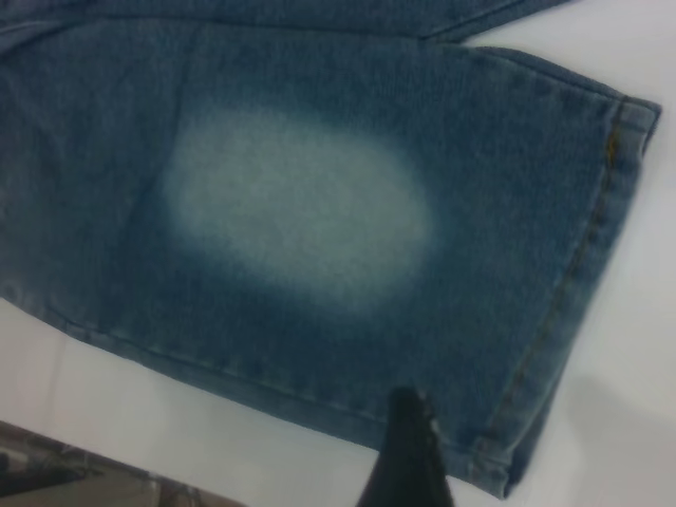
Check which of the spot at (x=82, y=166) and the spot at (x=508, y=74) is farther from the camera.
The spot at (x=82, y=166) sits farther back.
What's the distance from my viewpoint to the spot at (x=654, y=377)?
Roughly 11 inches from the viewpoint.
How far back from the lens is the spot at (x=68, y=293)?
Its depth is about 16 inches.
What's the z-distance of the spot at (x=202, y=490) from the camera?
Estimated at 14 inches.
